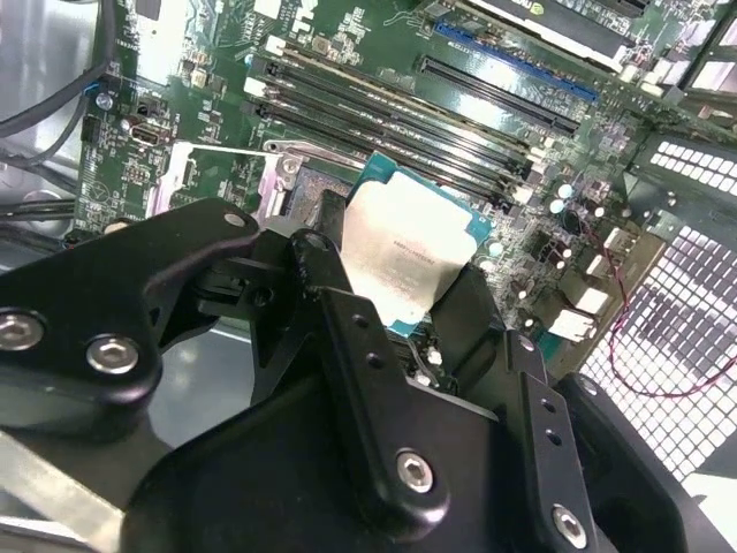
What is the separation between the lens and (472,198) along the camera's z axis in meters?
0.26

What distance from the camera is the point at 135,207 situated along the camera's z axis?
0.859 ft

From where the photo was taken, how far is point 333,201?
140mm

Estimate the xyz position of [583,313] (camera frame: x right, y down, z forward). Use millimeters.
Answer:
(129, 24, 269)

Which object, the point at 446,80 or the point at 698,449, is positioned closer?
the point at 698,449

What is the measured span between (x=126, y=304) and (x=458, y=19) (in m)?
0.17

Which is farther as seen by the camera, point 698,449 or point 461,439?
point 698,449

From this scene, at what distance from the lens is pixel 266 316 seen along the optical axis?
4.26 inches

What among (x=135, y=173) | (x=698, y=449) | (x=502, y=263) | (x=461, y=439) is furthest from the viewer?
(x=502, y=263)

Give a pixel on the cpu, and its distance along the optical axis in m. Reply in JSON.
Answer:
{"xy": [403, 256], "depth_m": 0.146}

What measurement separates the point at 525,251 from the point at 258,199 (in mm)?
163

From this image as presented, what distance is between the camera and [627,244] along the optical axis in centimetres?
26.1

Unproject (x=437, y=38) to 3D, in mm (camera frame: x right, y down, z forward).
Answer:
(35, -118, 227)

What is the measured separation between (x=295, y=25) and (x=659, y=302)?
9.11 inches

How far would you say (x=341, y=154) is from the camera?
0.25 metres

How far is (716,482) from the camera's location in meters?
0.18

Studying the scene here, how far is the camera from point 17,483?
5.6cm

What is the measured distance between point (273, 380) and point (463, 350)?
0.06 meters
